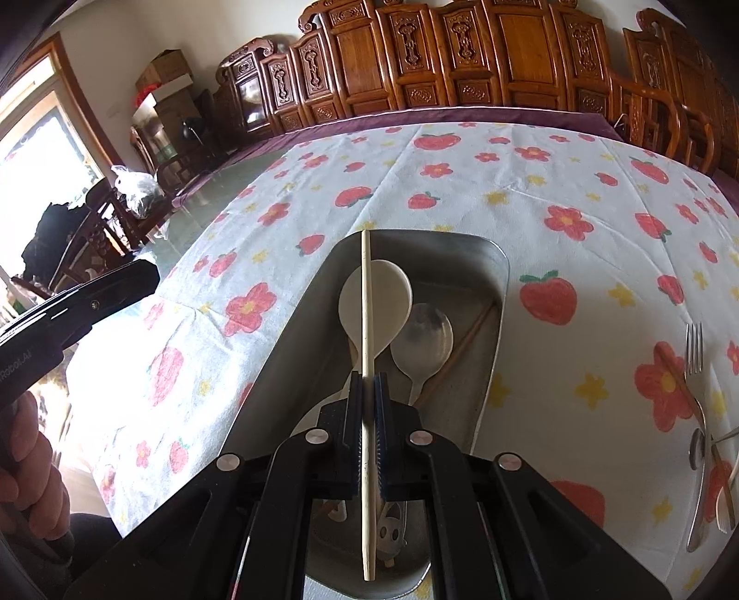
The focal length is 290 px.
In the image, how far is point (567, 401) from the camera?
0.14 meters

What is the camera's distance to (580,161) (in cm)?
28.0

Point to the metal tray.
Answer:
(501, 296)

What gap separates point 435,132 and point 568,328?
42.7cm

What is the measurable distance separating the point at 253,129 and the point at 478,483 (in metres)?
1.84

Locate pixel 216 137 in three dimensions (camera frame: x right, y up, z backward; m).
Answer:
(-0.969, 1.120, -1.384)

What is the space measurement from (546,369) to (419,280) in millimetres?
118

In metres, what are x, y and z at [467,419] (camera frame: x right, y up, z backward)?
(0.060, -0.066, -0.156)

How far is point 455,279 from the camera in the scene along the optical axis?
0.20 meters

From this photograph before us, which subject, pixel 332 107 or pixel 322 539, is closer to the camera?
pixel 322 539

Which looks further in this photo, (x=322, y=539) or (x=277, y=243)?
(x=277, y=243)

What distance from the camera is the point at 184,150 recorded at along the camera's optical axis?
4.062 feet

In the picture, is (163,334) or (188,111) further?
(188,111)

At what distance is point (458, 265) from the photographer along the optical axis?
0.627ft

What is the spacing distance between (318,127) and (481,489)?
140.9 centimetres

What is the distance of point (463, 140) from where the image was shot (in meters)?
0.39

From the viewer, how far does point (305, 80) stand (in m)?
1.02

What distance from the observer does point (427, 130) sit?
0.44 m
